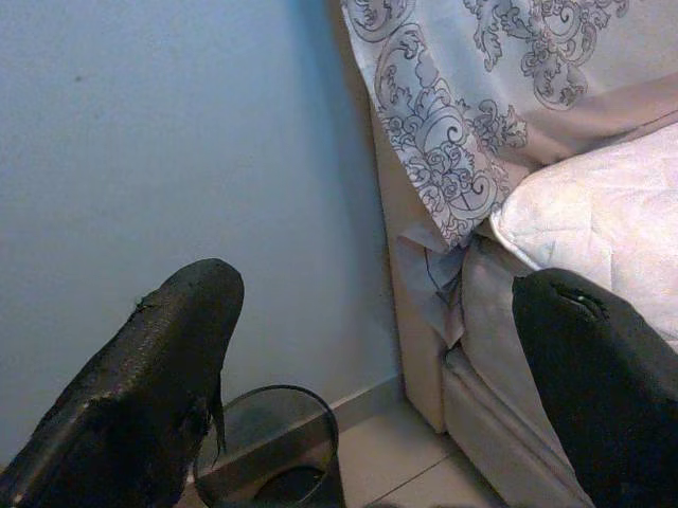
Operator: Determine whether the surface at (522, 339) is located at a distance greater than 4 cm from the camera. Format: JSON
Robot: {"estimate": true}
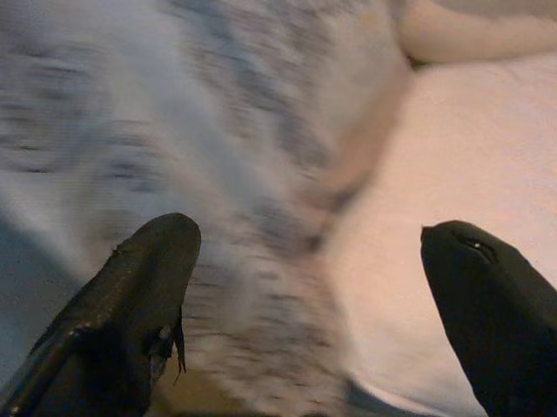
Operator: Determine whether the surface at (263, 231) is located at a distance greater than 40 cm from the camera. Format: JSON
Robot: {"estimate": false}
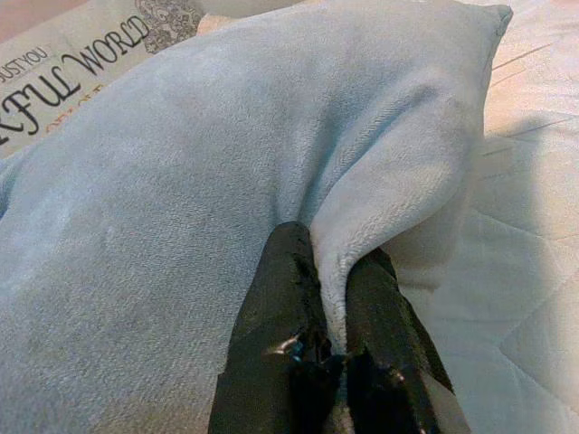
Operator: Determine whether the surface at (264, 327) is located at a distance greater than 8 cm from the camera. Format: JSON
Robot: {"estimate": false}
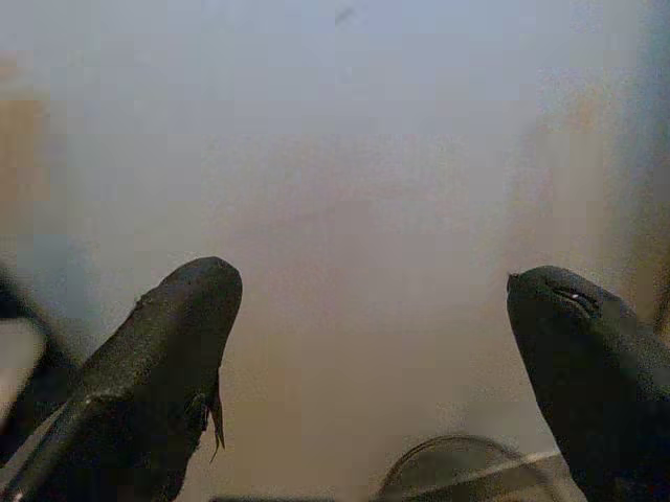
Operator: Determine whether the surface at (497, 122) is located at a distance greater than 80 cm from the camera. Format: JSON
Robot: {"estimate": false}
